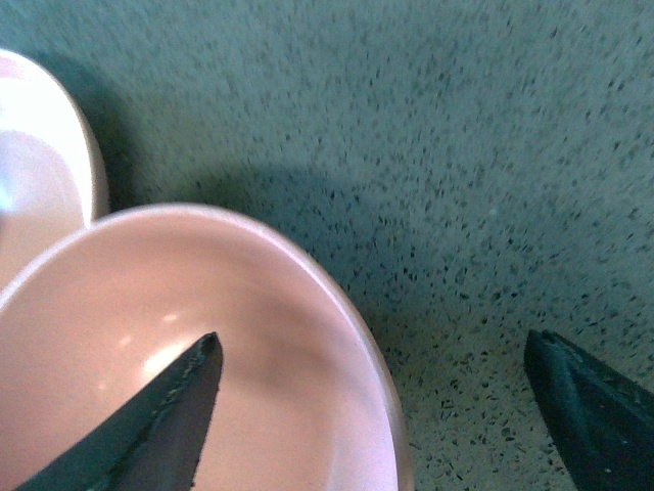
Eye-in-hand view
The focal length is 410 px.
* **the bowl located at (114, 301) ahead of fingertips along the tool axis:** 1.5 in.
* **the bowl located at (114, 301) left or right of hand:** Left.
